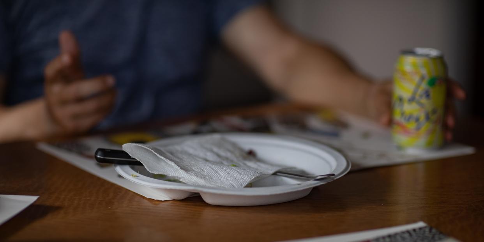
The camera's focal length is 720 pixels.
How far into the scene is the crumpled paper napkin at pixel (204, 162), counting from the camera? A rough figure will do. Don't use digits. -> Seventy centimetres
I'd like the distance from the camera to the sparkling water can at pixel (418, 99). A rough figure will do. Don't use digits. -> Eighty-one centimetres
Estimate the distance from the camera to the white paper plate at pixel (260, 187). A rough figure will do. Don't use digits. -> Sixty-five centimetres
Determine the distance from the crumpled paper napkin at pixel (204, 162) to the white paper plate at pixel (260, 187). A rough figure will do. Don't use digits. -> Eight centimetres
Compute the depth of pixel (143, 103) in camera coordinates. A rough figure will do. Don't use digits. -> One hundred twenty centimetres
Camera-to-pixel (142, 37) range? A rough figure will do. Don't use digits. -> One hundred eighteen centimetres
